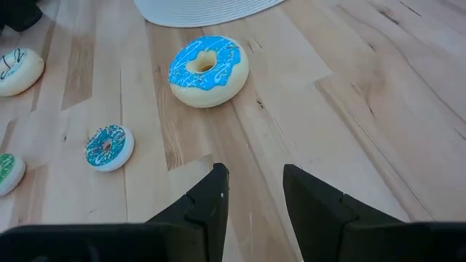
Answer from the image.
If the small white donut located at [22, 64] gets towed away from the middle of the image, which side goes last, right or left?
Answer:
right
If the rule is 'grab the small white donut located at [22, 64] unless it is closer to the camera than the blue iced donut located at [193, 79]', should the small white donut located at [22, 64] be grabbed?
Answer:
yes
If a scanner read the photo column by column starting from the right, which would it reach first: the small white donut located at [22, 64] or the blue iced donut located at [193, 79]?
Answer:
the blue iced donut
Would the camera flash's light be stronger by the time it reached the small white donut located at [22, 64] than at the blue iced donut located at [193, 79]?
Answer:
no
